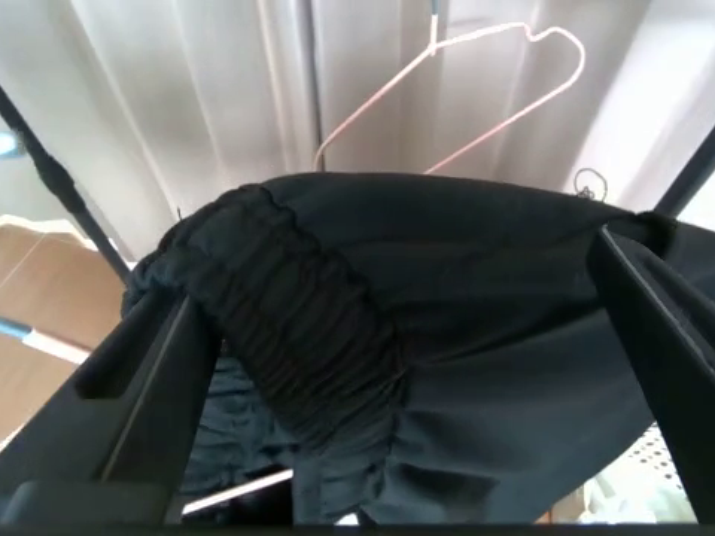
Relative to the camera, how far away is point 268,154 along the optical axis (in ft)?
2.644

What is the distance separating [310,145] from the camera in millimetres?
761

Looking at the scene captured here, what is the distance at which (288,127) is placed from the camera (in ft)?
2.421

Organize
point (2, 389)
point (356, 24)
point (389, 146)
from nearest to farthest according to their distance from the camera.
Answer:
1. point (356, 24)
2. point (389, 146)
3. point (2, 389)

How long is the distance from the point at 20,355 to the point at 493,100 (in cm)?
140.6

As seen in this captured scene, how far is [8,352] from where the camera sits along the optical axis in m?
1.350

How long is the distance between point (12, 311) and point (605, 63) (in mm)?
1601

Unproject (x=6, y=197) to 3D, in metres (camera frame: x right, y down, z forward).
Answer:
(-0.925, -0.187, 1.285)

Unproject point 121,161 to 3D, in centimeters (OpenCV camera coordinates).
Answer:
(-45.7, -20.6, 94.1)

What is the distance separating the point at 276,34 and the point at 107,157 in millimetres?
522

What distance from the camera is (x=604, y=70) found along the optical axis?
52.9 centimetres

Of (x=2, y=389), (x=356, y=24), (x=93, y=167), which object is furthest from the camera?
(x=2, y=389)

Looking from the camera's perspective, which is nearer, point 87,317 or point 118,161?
point 118,161

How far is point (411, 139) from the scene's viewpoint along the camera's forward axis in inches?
27.85

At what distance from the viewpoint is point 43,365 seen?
1326mm

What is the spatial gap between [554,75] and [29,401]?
1436mm

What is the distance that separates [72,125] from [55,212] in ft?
1.913

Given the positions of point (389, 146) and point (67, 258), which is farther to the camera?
point (67, 258)

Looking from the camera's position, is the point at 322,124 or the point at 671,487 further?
the point at 671,487

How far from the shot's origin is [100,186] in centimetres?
104.2

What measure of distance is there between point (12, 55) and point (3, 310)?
96.7 cm

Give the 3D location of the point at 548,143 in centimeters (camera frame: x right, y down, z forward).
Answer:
(26.3, -17.0, 64.3)

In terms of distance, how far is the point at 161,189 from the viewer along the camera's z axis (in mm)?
995
